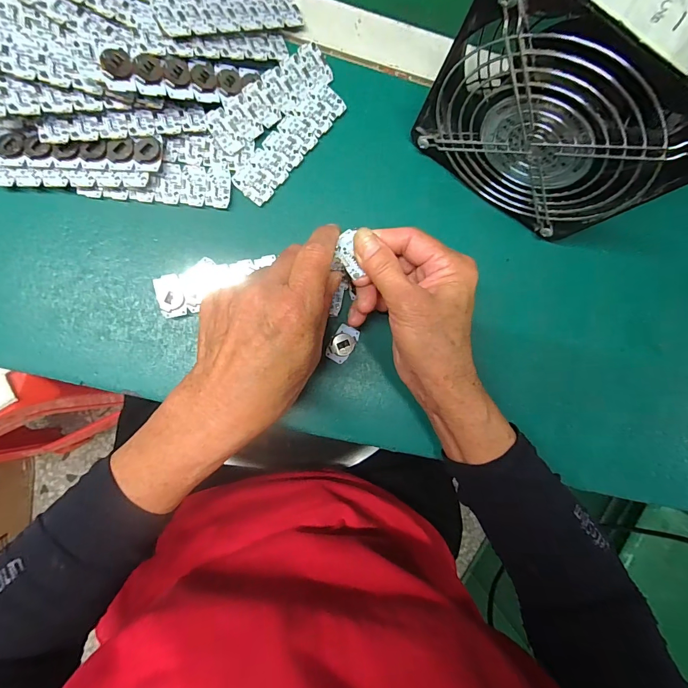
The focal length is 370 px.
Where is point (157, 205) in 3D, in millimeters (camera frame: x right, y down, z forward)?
(-138, -103, 276)

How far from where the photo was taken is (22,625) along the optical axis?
0.191m

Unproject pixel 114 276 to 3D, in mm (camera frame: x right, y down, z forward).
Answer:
(-169, -50, 273)

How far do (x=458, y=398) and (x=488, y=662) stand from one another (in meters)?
0.149

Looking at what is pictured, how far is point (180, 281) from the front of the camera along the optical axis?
0.269m

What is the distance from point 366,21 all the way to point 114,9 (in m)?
0.182

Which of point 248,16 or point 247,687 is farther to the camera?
point 248,16

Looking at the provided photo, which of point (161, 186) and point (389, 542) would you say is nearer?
point (161, 186)

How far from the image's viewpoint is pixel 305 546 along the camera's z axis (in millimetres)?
296

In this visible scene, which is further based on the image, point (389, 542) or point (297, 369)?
point (389, 542)

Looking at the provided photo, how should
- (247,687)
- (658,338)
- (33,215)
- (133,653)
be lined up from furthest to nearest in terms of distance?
1. (658,338)
2. (33,215)
3. (133,653)
4. (247,687)

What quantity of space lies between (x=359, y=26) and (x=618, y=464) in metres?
0.420

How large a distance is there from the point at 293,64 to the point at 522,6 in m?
0.173

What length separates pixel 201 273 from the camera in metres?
0.273

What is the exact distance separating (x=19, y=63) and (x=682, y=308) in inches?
20.50

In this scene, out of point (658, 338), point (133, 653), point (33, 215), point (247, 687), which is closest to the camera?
point (247, 687)

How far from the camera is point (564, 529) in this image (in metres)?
0.257

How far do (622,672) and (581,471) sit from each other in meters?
0.130

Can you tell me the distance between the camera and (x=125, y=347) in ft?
0.897

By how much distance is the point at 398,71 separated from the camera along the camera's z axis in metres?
0.303

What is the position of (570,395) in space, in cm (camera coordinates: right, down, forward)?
(18.9, 4.3, 31.0)

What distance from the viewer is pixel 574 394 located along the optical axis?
310 mm

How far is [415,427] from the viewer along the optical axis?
0.962ft
